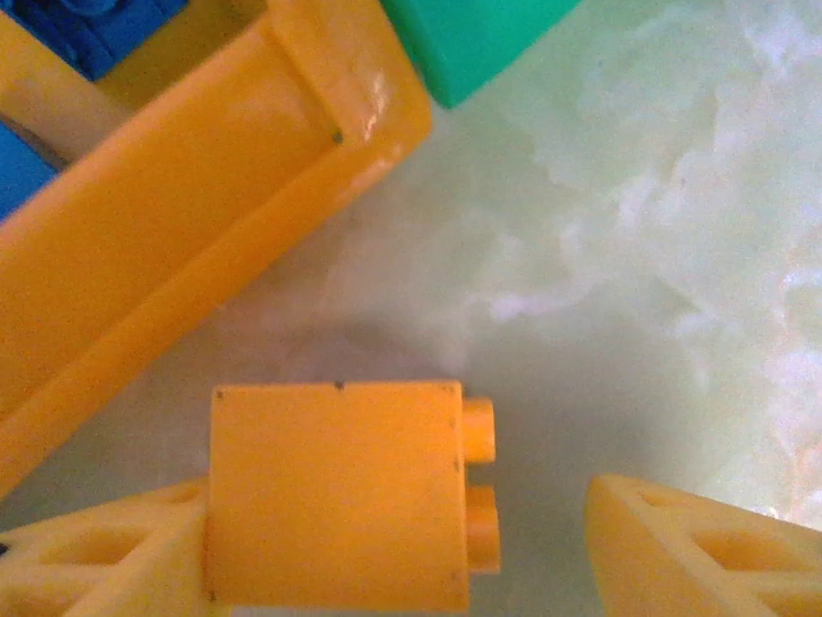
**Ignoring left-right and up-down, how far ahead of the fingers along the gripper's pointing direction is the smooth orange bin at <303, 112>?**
1.0 cm

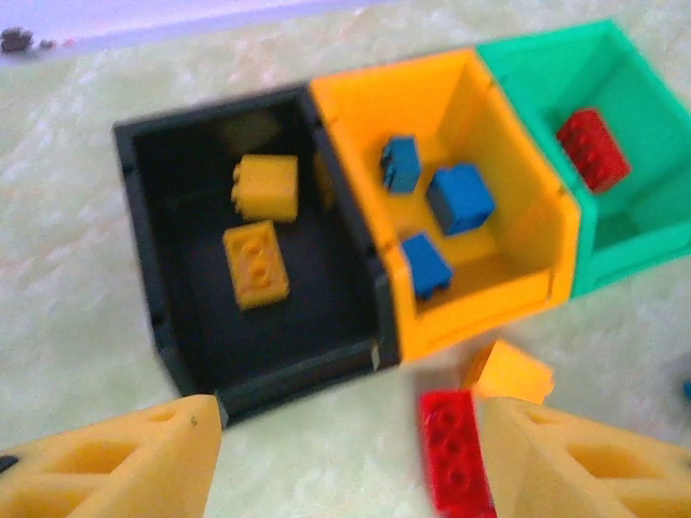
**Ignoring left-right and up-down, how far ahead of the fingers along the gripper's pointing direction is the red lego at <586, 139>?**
27.1 cm

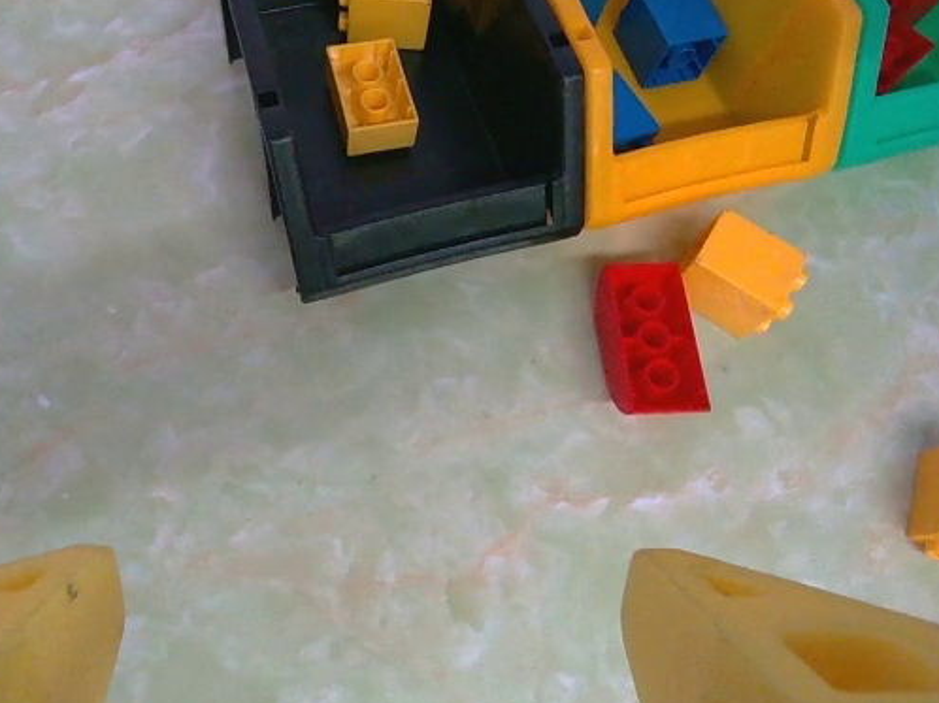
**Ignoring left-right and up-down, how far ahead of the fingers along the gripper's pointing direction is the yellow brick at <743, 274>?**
20.1 cm

